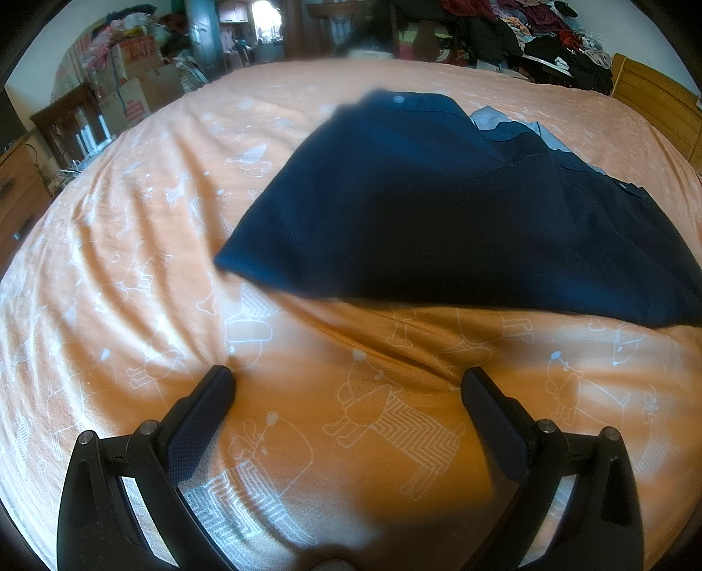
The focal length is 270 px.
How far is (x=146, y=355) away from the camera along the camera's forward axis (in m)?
0.10

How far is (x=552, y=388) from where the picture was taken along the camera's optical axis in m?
0.09

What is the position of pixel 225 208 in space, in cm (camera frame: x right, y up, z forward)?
(-8.4, 5.6, 16.2)

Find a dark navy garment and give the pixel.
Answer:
(438, 210)

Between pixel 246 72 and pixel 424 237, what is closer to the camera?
pixel 424 237

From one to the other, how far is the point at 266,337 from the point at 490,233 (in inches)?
4.70

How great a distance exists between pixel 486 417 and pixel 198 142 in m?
0.35

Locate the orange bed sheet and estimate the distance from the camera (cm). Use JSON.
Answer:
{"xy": [131, 246], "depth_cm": 13.9}

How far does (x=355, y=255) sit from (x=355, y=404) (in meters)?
0.07

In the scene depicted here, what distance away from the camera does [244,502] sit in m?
0.07

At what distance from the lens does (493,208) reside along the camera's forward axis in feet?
0.43

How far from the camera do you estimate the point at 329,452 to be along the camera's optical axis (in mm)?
85

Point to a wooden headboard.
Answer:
[658, 104]

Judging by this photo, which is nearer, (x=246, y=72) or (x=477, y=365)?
(x=477, y=365)

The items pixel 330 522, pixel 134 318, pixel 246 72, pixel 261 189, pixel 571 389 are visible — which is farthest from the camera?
pixel 246 72

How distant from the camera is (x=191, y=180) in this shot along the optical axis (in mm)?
184

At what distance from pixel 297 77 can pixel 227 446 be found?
2.378 ft

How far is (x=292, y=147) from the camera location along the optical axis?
21.3 cm

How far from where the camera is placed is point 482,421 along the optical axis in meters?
0.08

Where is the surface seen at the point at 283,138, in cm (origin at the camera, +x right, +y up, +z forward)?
(-6.6, 15.2, 23.0)
